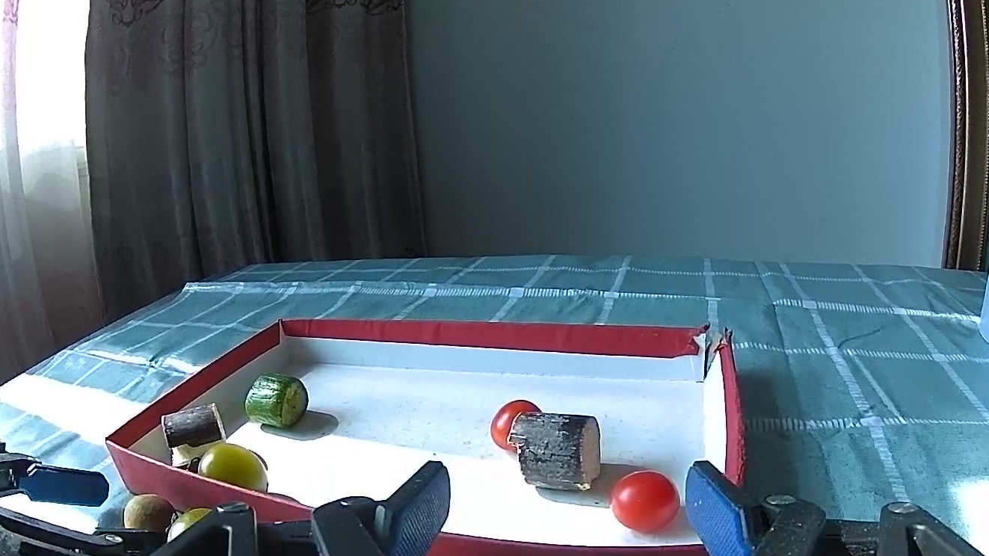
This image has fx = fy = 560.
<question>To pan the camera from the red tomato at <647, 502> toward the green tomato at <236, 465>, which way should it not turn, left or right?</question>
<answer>Right</answer>
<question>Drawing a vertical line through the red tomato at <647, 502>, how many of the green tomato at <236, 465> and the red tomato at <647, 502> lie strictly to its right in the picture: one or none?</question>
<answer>None</answer>
